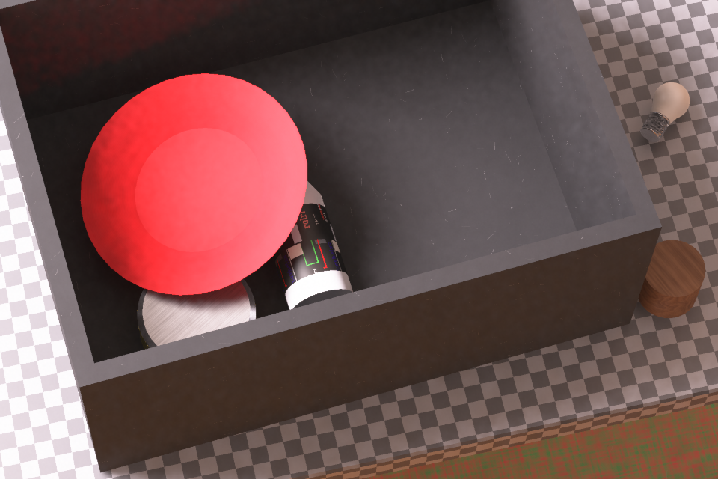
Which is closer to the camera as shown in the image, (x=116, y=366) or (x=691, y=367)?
(x=116, y=366)

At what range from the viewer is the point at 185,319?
1666 mm

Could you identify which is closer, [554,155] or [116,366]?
[116,366]

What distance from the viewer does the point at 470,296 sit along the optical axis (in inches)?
61.66

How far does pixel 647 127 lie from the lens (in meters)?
1.76

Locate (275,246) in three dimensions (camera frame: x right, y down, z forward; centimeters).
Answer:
(-5.9, 0.5, 165.8)

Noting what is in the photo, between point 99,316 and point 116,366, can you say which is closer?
point 116,366

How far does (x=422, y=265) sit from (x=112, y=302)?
0.23 metres

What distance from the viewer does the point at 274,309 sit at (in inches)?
67.28

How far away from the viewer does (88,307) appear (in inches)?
67.18

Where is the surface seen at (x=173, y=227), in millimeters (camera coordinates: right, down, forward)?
(-134, -9, 1696)

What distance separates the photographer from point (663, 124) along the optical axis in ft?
5.78

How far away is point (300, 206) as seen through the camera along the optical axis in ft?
5.46

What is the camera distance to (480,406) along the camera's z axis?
1684 mm

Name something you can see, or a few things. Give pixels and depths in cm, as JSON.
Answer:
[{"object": "plate", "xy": [194, 184], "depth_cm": 170.3}]

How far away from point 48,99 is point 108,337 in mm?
191

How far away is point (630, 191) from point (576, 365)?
0.18 meters

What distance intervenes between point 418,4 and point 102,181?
0.28 m
